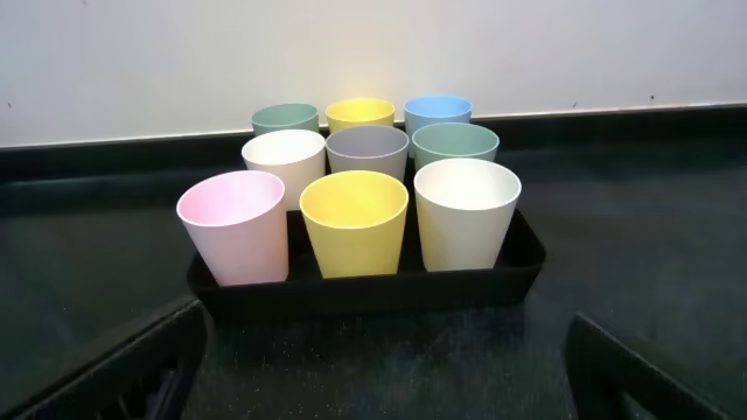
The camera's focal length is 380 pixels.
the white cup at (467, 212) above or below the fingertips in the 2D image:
Above.
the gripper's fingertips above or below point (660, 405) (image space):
Above.
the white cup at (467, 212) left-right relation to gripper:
Right.
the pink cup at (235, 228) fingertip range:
17.6 cm.
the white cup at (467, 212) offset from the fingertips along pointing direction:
15.3 cm.
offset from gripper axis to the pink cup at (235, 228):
9.5 cm to the left and 4.6 cm down.
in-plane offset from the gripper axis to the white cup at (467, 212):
5.6 cm to the right and 3.6 cm down.
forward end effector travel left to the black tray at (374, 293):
14.6 cm.
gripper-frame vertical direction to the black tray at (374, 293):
Down.
